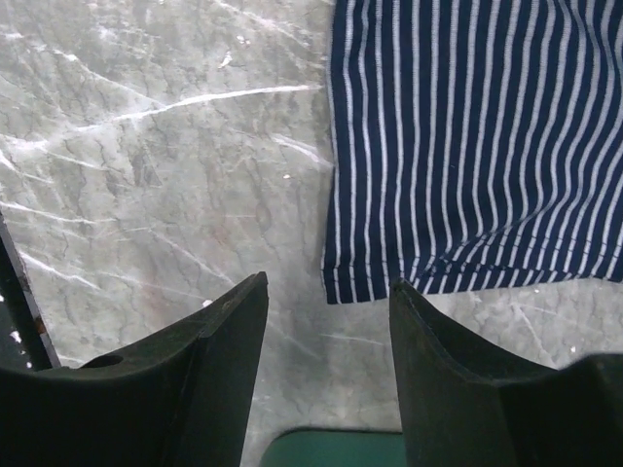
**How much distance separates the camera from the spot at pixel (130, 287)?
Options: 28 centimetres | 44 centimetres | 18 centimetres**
18 centimetres

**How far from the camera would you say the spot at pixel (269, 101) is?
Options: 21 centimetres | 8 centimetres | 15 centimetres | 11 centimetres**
15 centimetres

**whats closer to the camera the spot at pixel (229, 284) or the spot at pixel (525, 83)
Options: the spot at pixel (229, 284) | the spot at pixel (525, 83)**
the spot at pixel (525, 83)

